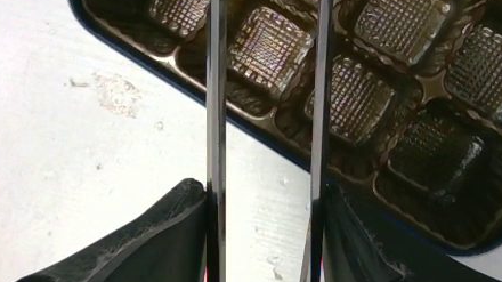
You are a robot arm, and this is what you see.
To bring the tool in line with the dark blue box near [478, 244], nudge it right.
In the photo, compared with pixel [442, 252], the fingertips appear higher.
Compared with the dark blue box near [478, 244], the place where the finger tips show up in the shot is higher.
